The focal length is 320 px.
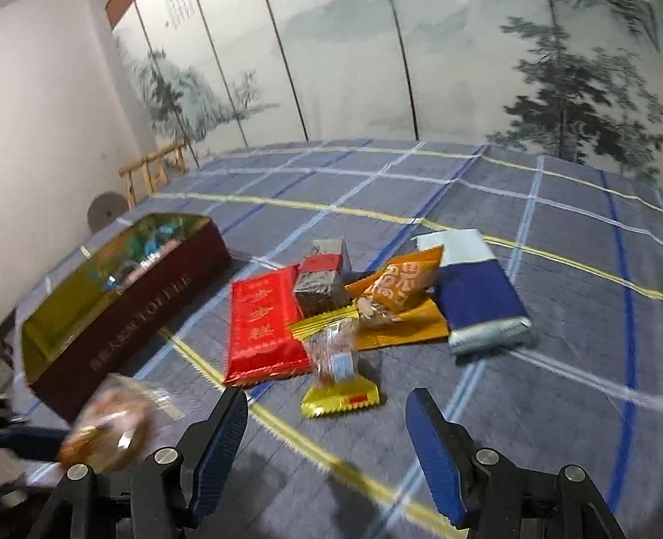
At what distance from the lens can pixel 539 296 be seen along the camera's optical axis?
0.631 ft

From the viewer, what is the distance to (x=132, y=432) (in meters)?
0.098

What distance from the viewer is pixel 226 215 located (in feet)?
1.380

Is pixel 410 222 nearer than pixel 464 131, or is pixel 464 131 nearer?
pixel 410 222

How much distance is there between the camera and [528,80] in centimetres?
67.5

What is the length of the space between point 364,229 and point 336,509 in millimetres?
242

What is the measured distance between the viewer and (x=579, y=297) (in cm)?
18.1

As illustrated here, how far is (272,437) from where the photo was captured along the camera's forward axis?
154mm

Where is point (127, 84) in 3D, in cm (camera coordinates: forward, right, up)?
(233.4, -199.0, 194.1)

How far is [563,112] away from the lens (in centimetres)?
66.1

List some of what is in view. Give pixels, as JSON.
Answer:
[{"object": "clear snack bag", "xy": [112, 433]}]

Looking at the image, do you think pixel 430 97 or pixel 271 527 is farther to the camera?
pixel 430 97

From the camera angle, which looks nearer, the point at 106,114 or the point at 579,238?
the point at 579,238

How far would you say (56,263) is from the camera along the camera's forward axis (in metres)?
2.292

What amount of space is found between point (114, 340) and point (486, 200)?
38.1 centimetres

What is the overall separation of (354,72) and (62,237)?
299.0 cm

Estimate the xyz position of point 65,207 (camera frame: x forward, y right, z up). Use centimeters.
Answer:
(225.3, -252.3, 70.2)

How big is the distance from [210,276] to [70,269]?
1.428 ft
